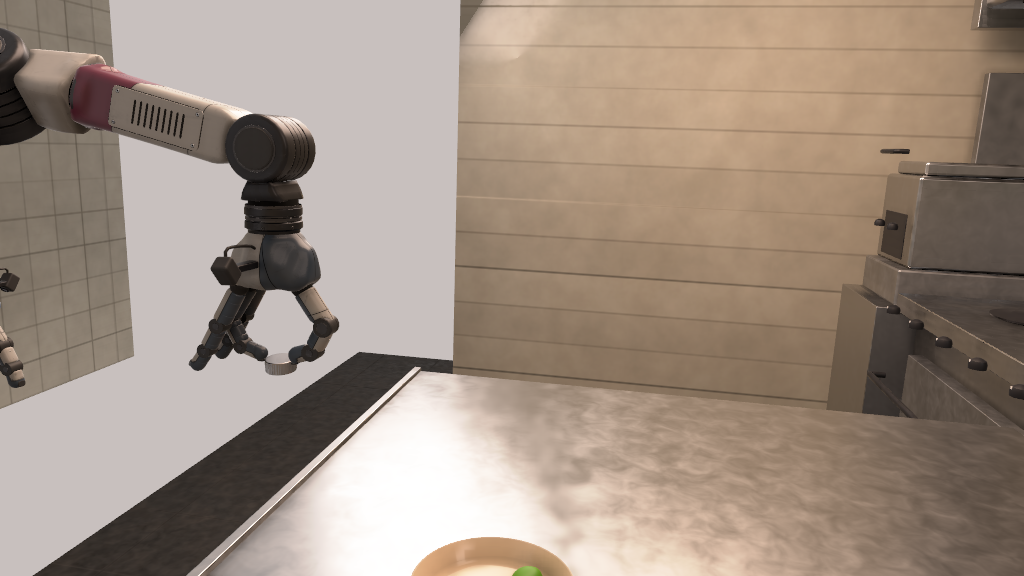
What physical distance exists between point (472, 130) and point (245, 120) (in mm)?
3240

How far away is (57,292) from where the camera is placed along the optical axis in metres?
4.120

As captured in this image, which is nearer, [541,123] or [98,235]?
[541,123]

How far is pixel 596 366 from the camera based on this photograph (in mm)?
3990

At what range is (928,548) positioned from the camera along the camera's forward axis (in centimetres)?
115.4

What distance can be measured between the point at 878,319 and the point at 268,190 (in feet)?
9.777

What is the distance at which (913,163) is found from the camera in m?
3.158

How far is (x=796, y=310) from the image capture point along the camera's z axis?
372.9cm

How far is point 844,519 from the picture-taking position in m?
1.237

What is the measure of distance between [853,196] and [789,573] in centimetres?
296.0

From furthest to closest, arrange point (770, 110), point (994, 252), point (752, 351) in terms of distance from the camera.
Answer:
point (752, 351), point (770, 110), point (994, 252)

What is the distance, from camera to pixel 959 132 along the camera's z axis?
11.258ft

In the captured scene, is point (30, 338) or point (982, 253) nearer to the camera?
point (982, 253)

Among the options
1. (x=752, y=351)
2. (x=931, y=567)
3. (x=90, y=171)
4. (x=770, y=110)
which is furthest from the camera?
(x=90, y=171)

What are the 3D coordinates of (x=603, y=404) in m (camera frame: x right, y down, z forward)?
(0.227, 0.288, 1.754)

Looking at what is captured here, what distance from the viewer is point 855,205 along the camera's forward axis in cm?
358.0

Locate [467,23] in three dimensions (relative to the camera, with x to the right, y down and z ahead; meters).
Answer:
(-0.237, -1.409, 3.774)

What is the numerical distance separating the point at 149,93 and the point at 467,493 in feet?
2.775

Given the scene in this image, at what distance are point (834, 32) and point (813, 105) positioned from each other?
35.2 cm

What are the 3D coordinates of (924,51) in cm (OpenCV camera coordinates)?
(197.7, -113.4, 339.6)

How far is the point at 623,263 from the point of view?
3.854 meters

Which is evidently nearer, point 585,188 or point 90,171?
point 585,188

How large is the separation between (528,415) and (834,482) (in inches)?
25.95
